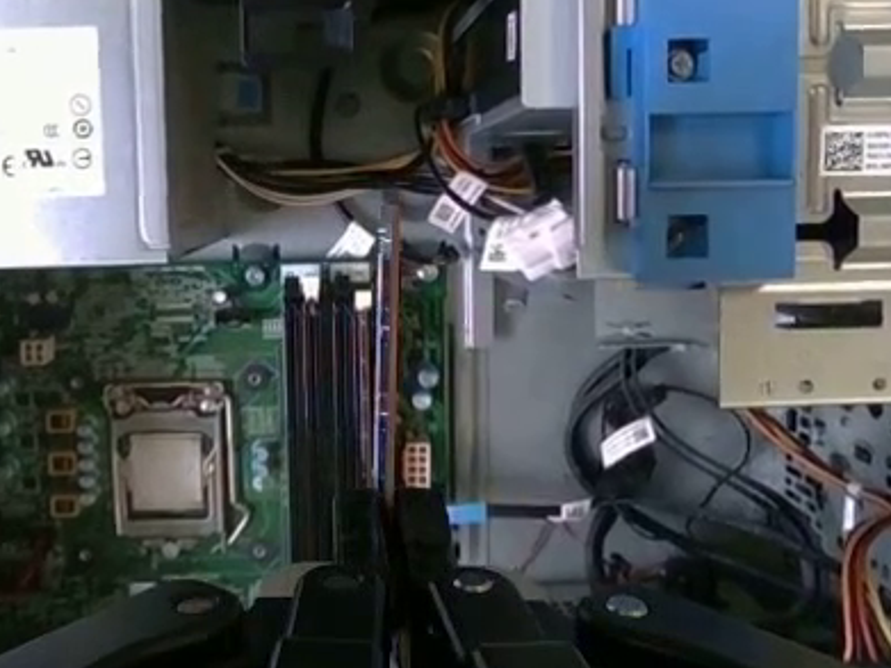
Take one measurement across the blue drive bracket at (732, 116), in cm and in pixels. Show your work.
True size ~ 4.1 cm
Opposite edges: (627, 116), (796, 116)
Size in the image = 796 - 627 = 169 px
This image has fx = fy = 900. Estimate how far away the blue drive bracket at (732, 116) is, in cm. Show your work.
Distance from the camera = focal length * true size / size in the image = 900 * 4.1 / 169 = 21.8 cm
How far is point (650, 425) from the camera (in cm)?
35.7
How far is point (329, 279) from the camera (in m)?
0.37
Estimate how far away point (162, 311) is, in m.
0.38
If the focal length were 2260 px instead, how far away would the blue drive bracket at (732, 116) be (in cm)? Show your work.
Distance from the camera = focal length * true size / size in the image = 2260 * 4.1 / 169 = 54.8 cm
